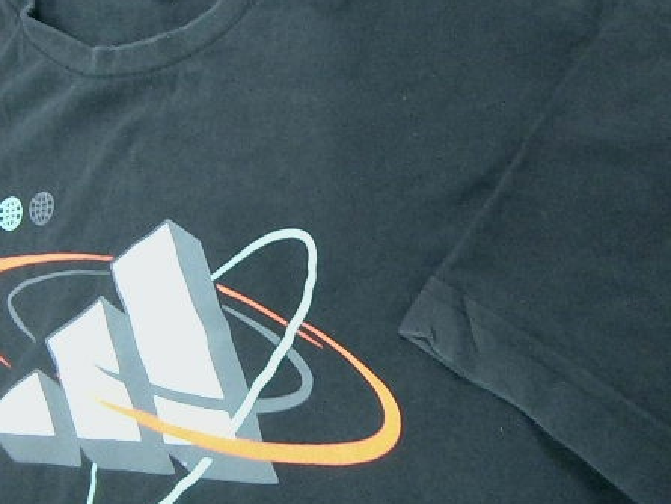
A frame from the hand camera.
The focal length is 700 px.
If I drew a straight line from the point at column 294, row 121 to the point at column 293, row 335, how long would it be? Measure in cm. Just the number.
9.3
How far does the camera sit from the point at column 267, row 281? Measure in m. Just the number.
0.299
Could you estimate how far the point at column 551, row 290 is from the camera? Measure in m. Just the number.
0.243
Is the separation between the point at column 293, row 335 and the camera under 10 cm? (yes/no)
No.
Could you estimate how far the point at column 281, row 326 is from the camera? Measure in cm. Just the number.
29.3
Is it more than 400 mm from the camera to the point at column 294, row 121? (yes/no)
No.
